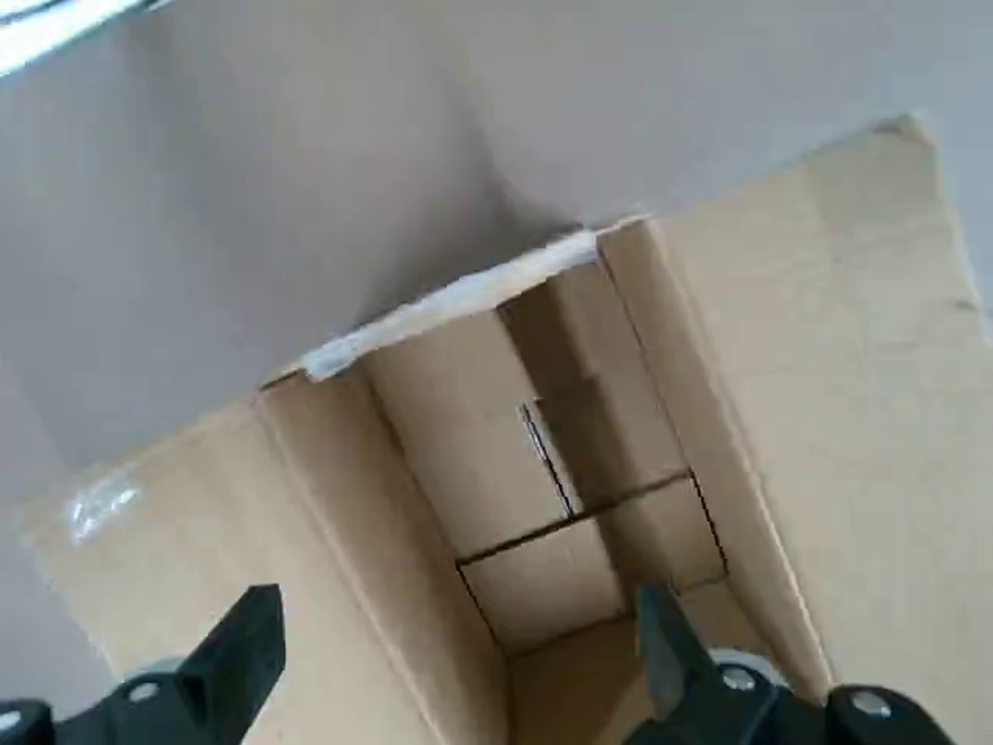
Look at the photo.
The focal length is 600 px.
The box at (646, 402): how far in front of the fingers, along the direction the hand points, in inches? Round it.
15 in.
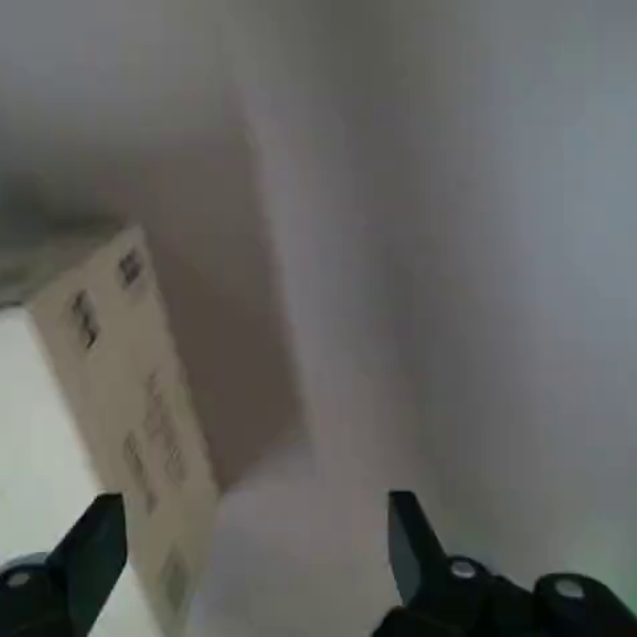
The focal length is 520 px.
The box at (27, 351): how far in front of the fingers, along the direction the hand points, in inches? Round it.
7 in.
